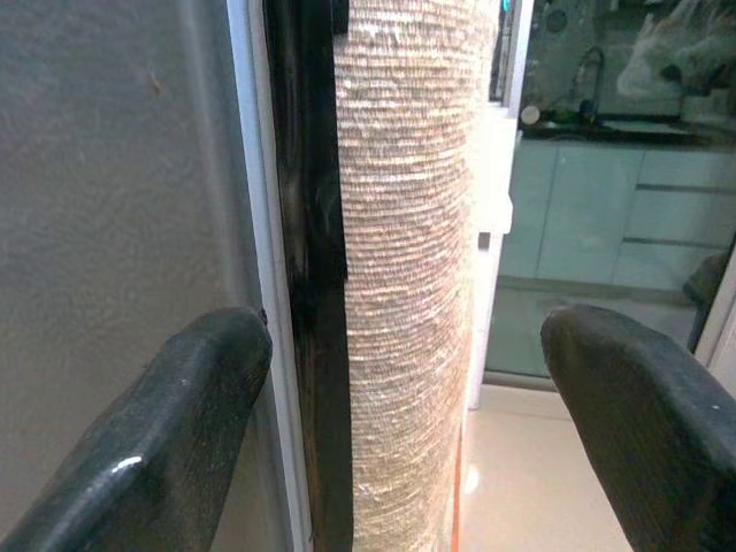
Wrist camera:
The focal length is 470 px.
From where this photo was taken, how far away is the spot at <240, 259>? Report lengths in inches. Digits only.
3.6
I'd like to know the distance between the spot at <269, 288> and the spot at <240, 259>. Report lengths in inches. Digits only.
0.3
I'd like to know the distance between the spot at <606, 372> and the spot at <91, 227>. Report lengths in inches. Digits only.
3.9
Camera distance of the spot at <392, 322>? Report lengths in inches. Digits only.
3.8
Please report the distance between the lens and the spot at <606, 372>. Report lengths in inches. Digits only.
3.1
